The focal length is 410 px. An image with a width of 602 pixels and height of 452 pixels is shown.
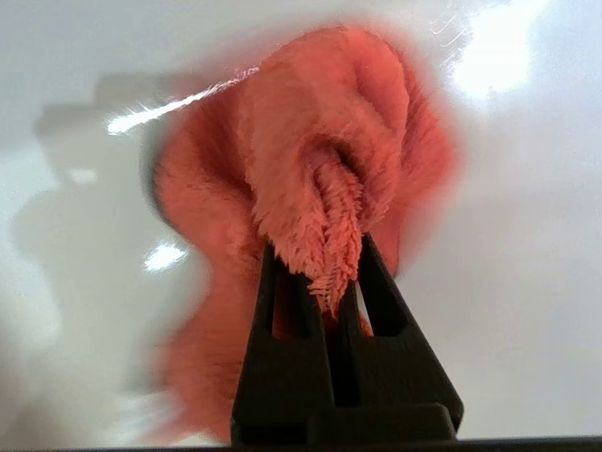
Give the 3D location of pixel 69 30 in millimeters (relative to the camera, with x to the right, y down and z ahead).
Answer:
(-93, -79, 158)

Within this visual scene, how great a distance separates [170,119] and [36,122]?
6.2 cm

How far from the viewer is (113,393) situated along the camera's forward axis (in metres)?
0.214

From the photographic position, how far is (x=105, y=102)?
0.166 m

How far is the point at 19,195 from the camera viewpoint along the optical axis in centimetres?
18.3

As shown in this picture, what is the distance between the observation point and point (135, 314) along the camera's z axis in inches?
7.76

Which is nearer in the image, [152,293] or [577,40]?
[577,40]

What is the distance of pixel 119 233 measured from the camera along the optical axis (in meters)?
0.184

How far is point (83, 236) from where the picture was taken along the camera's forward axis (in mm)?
186

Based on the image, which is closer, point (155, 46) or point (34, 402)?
point (155, 46)

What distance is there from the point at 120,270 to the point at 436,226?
14.6cm

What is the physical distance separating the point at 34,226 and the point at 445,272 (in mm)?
191

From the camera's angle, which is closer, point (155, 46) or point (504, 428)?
point (155, 46)

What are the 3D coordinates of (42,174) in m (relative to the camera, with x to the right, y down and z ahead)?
(-0.117, -0.023, 0.178)

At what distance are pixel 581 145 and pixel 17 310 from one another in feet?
0.884

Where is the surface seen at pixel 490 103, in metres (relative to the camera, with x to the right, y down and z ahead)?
(0.071, -0.046, 0.154)

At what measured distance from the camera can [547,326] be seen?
0.591 feet

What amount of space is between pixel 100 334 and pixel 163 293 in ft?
0.149

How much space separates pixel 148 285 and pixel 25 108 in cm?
9.5

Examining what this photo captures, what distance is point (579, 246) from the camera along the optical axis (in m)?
0.168

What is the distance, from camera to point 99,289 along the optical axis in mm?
194
